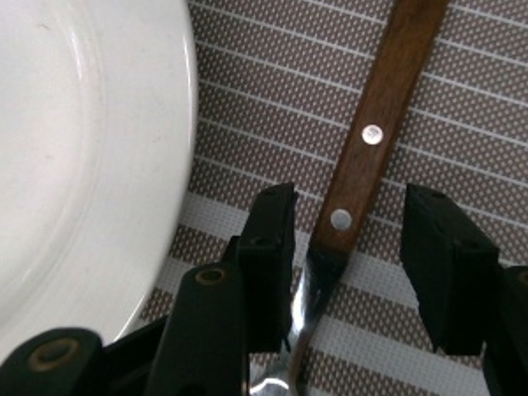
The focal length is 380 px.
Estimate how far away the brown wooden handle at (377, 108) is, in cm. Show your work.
Real size ≈ 1.4 cm
Endpoints: (360, 102), (401, 117)
Apparent size = √((401 − 360)² + (117 − 102)²) = 44 px
Distance from the camera = focal length × real size ÷ apparent size = 380 × 1.4 ÷ 44 = 12.1 cm
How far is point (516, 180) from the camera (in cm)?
12.5
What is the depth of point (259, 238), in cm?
7.2
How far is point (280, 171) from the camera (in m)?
0.131
